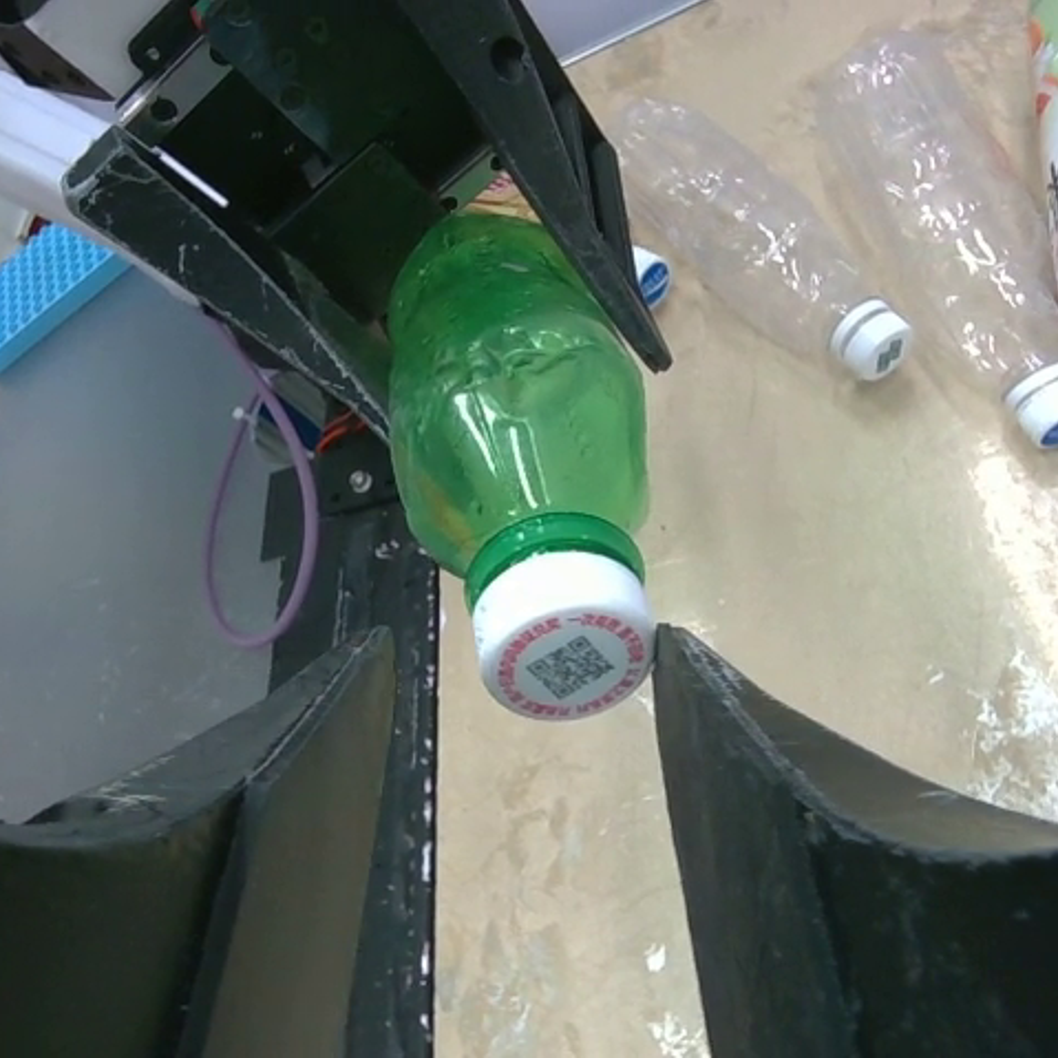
Out of the white cap at (566, 632) and the green bottle, the wider one in real life is the green bottle.
The white cap at (566, 632) is the target; the vertical direction the green bottle needs to travel in the image is down.
